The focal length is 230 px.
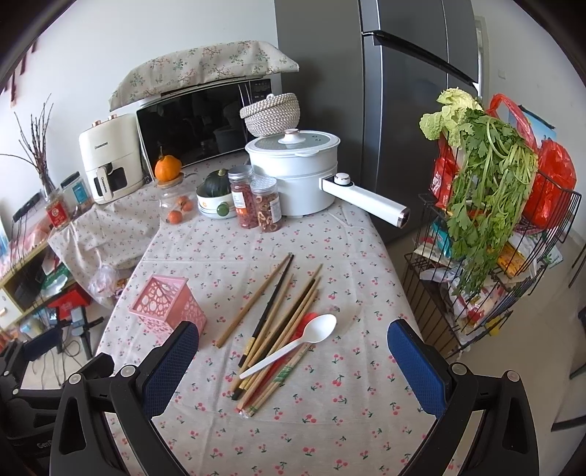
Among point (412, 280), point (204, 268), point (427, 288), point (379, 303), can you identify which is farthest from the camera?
point (412, 280)

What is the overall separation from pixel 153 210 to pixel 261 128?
476 millimetres

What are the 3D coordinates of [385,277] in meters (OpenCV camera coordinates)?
(0.168, 0.037, 0.397)

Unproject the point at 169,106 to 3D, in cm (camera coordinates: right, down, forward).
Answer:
(-37.3, -45.1, 48.1)

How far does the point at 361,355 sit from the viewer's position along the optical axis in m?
0.292

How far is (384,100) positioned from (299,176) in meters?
0.344

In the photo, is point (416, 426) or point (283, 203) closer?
point (416, 426)

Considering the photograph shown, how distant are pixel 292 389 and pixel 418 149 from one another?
0.813 metres

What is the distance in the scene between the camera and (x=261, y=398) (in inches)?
10.00

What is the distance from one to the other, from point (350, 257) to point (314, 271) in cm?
8.1

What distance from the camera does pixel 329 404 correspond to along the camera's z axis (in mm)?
241

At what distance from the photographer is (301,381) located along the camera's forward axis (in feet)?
0.892

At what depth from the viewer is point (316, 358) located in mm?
298

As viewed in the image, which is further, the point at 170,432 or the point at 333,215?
the point at 333,215

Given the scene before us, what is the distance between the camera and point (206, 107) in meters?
0.547

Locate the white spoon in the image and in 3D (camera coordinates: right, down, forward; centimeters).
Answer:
(318, 329), at (3.4, 10.4, 31.6)

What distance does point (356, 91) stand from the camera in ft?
1.715

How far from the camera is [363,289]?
0.386 meters
